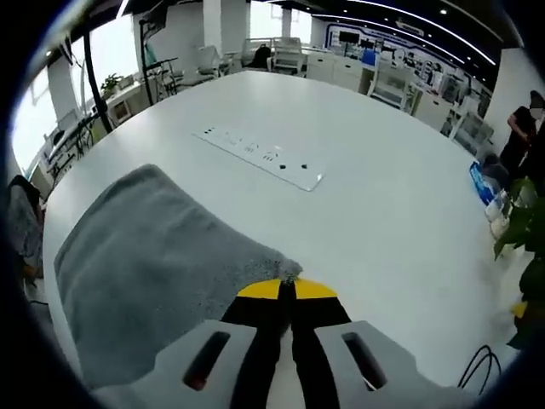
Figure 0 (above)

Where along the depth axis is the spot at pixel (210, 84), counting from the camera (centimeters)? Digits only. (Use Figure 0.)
65.9
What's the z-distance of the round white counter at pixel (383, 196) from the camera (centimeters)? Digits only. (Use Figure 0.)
25.0
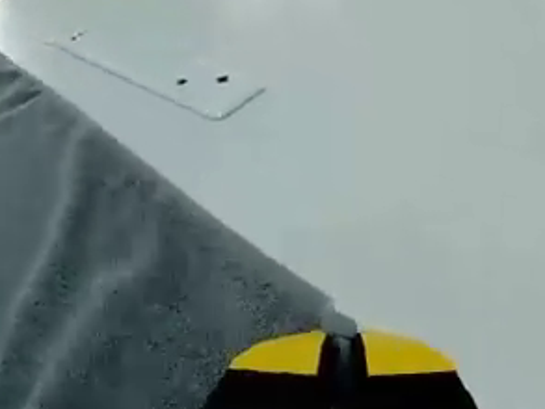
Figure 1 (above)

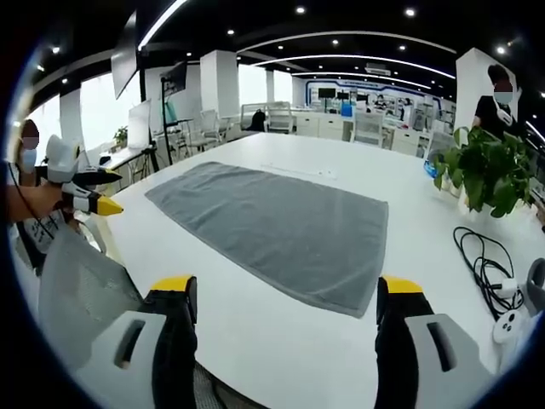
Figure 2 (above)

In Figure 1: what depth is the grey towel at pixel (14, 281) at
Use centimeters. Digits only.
18.7
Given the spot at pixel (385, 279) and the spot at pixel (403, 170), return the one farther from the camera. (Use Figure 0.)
spot at pixel (403, 170)
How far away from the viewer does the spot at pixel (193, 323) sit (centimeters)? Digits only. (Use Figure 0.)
12.2
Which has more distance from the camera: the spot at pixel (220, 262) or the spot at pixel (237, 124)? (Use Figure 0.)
spot at pixel (237, 124)
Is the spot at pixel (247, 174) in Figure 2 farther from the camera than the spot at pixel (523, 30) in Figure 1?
Yes
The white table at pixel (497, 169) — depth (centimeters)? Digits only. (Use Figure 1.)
22.5
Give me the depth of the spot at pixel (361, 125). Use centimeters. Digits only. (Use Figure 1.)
26.1
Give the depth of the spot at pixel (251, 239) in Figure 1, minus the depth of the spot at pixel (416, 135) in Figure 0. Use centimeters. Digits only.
-20.7
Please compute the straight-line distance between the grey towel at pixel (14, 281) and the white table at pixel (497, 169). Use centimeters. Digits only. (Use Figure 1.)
30.5
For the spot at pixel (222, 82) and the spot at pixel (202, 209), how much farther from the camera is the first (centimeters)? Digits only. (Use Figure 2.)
354.1
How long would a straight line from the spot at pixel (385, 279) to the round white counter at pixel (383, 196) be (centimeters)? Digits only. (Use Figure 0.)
13.2
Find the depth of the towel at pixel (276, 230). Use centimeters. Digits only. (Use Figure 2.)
36.7
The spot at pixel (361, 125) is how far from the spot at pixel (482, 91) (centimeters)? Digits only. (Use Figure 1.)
12.5
